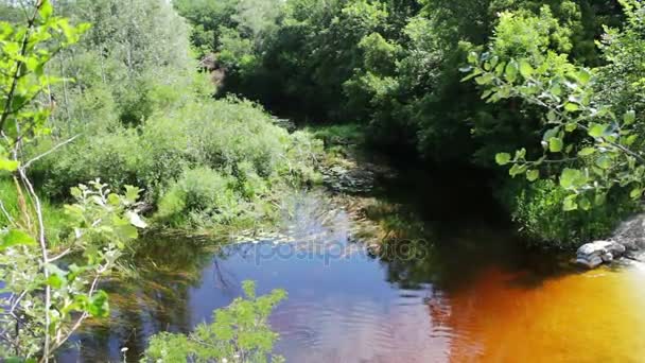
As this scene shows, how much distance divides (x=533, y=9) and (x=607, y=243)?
7.10 m

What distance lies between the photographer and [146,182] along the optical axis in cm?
1530

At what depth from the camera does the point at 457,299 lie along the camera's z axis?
1008 centimetres

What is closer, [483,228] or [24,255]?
[24,255]

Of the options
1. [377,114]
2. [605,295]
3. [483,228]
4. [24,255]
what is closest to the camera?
[24,255]

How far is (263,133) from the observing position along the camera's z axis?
58.1ft

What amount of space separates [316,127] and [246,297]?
1977 cm

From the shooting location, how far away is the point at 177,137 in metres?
15.6

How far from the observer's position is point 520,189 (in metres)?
13.8

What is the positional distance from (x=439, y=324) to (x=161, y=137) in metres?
9.70

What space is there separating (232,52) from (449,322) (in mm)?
34771

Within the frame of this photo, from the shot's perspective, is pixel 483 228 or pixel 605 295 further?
pixel 483 228

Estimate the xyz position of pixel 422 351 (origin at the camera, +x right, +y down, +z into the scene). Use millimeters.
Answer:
(1513, 2570, 8422)

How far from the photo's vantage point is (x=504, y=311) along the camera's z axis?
31.1 ft

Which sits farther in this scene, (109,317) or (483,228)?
(483,228)

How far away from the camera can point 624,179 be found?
1.75 metres

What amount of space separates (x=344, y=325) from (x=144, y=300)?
3850 millimetres

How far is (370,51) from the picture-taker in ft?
79.3

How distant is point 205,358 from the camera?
509 cm

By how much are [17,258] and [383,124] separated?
68.6 feet

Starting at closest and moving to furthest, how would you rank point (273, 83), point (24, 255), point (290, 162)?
point (24, 255), point (290, 162), point (273, 83)

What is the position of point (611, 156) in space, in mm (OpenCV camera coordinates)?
(913, -79, 1763)

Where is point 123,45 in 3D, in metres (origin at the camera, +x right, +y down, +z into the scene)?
(-7.31, -5.01, 20.50)
